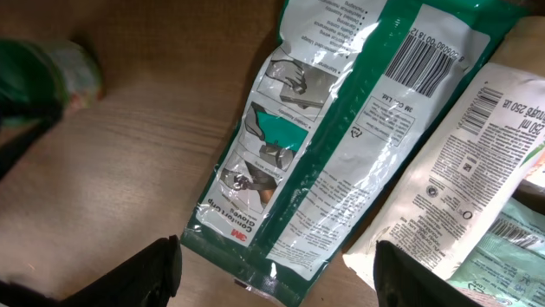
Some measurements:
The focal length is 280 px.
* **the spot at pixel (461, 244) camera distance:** 17.8 cm
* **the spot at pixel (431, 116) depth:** 19.3 cm
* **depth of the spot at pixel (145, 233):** 33.9 cm
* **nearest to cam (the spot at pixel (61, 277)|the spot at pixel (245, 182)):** The spot at pixel (245, 182)
